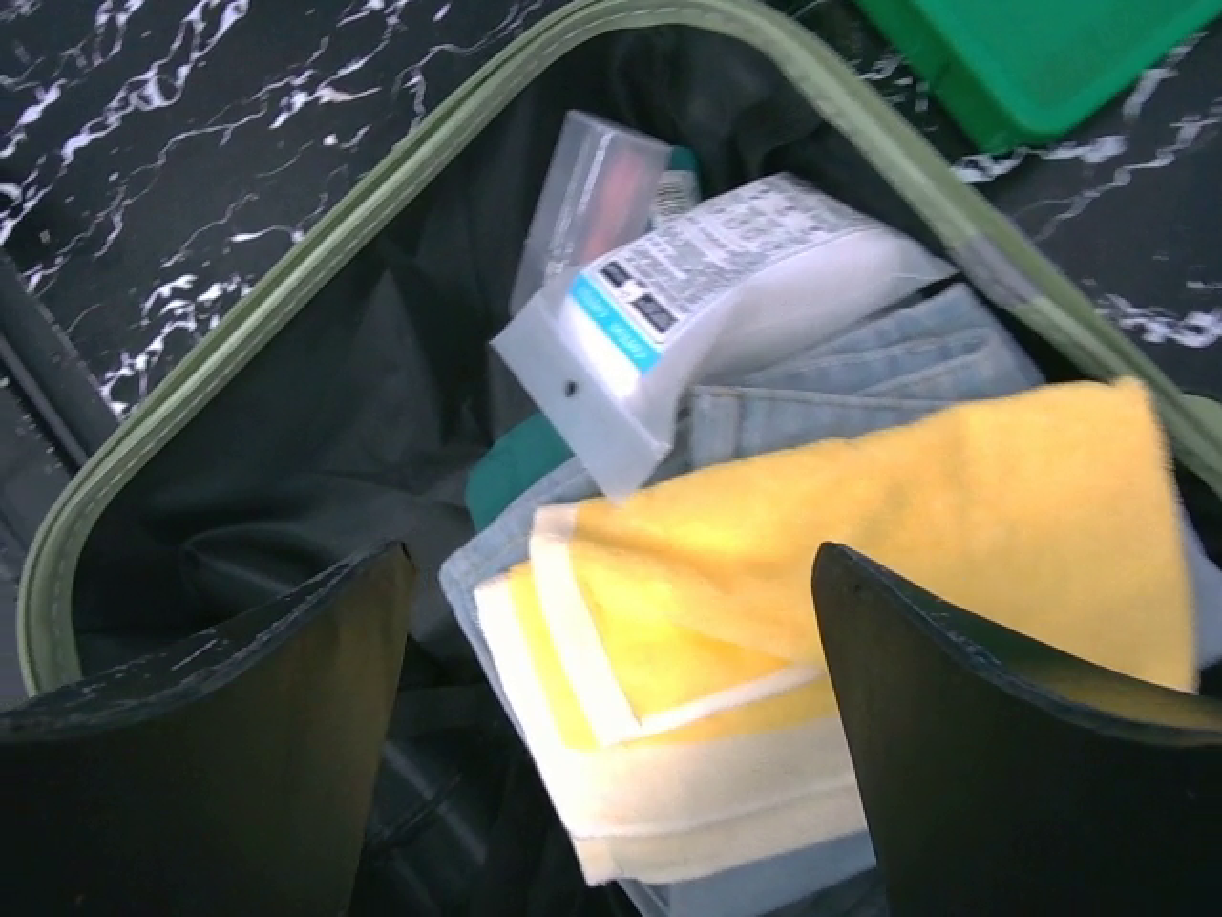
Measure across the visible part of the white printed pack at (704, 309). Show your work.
Actual size: about 14.9 cm
Endpoints: (548, 416), (851, 210)
Size in pixels = sqrt((851 - 548)^2 + (416 - 210)^2) = 366 px
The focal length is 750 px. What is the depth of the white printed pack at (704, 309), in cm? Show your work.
Depth = focal length * actual size / size in pixels = 750 * 14.9 / 366 = 30.5 cm
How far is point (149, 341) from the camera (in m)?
0.430
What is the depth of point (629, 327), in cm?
28.9
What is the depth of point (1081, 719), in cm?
6.4
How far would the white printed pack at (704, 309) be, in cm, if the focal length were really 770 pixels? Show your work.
Depth = focal length * actual size / size in pixels = 770 * 14.9 / 366 = 31.3 cm
